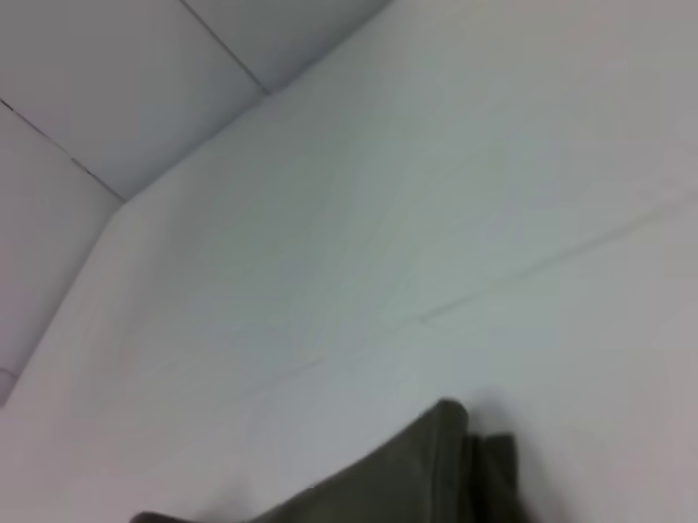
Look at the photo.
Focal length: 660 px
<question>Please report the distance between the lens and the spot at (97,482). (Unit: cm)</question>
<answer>Depth: 55.6 centimeters.</answer>
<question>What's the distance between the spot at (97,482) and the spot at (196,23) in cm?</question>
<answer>It's about 63.6 centimeters.</answer>
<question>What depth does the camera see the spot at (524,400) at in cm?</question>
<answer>Maybe 31.0 centimeters.</answer>
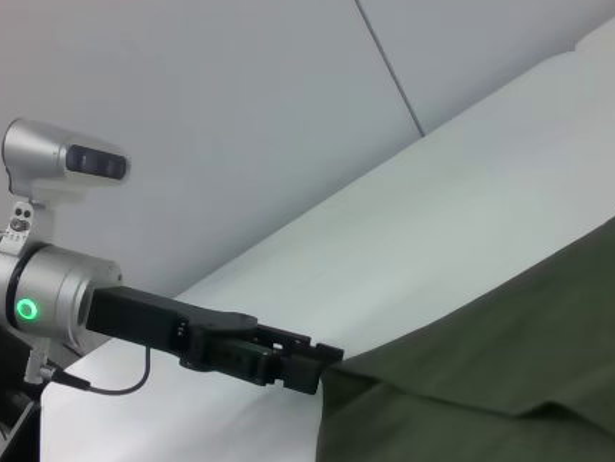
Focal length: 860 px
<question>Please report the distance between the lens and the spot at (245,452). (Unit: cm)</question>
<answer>Depth: 53.1 centimeters.</answer>
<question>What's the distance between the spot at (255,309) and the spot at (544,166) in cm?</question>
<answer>It's about 25.2 centimeters.</answer>
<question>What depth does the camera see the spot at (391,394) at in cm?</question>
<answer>Maybe 49.4 centimeters.</answer>
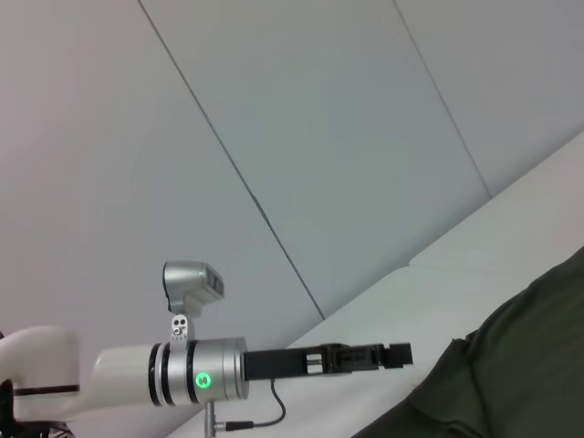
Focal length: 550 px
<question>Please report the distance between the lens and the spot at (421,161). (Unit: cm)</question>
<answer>Depth: 96.3 centimeters.</answer>
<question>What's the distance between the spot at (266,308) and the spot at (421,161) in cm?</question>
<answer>It's about 36.9 centimeters.</answer>
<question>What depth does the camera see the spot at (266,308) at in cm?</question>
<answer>Maybe 86.6 centimeters.</answer>
